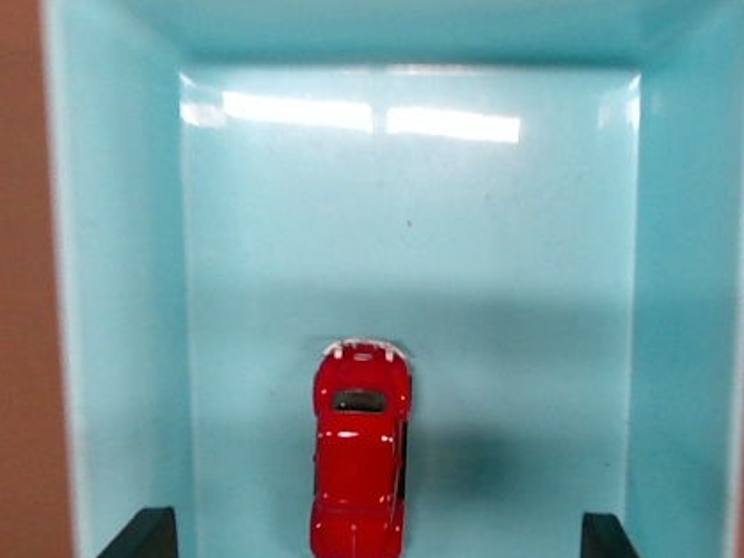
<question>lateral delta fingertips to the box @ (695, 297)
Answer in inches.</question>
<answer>Roughly 4.6 in to the right.</answer>
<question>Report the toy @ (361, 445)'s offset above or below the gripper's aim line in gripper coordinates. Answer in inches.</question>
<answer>Move 1.2 in down.</answer>
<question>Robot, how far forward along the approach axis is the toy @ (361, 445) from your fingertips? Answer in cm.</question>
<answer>Approx. 13.8 cm.</answer>
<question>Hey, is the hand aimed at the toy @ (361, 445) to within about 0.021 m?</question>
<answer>no</answer>
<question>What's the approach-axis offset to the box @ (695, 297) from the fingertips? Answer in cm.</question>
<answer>Something like 11.4 cm.</answer>
